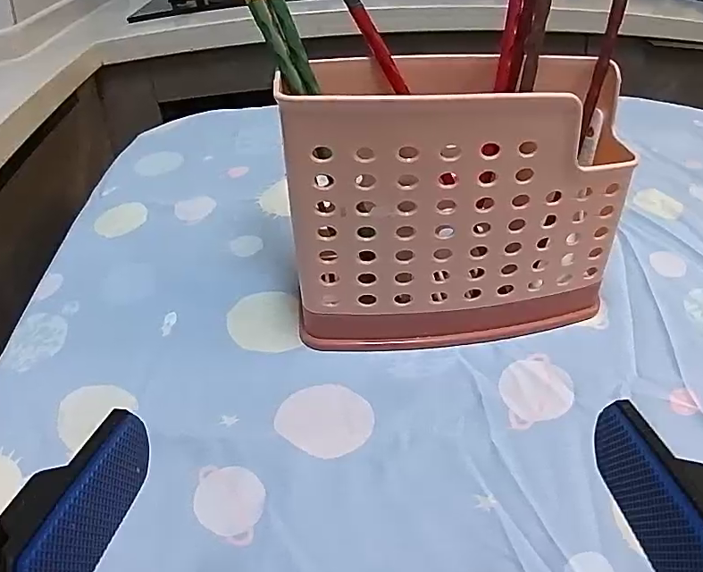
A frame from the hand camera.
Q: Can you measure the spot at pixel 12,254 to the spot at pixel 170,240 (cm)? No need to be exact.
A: around 28 centimeters
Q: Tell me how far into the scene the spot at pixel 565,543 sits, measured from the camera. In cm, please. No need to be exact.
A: around 21 centimeters
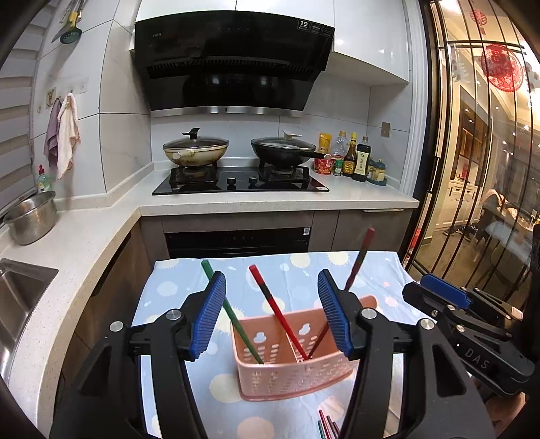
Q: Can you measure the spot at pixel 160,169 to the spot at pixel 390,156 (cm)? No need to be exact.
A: around 144 centimeters
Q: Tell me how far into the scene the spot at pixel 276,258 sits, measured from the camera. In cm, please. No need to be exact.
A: around 52 centimeters
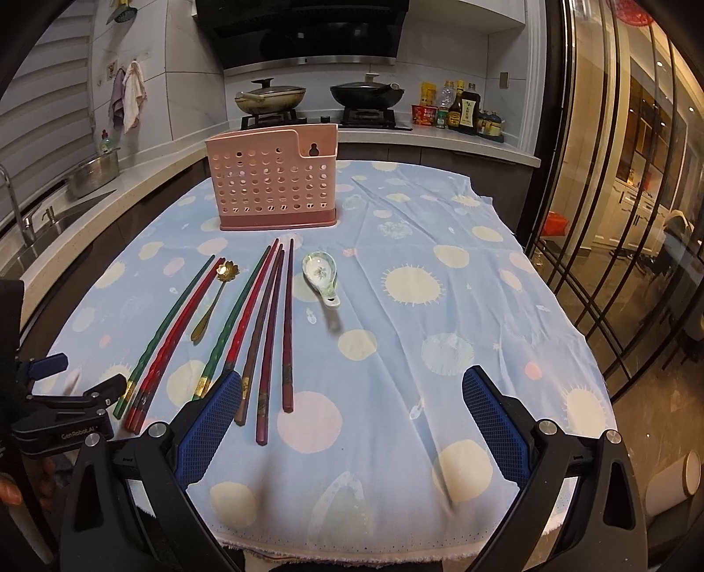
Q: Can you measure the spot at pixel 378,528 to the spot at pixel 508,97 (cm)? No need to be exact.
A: around 154 centimeters
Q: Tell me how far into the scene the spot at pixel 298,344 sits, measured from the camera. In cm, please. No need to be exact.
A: around 23 centimeters
